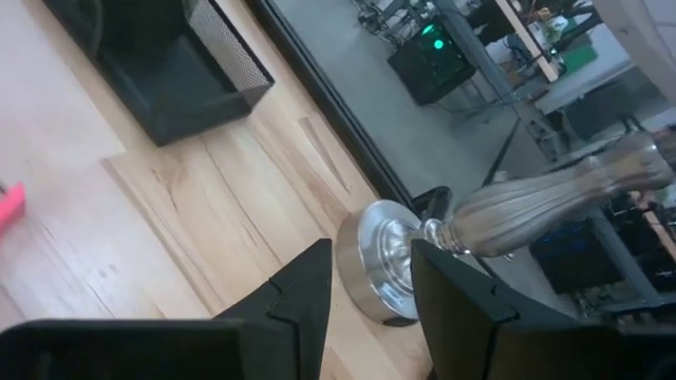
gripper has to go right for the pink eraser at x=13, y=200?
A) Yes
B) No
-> B) No
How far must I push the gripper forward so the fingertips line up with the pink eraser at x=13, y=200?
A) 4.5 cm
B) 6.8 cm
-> B) 6.8 cm
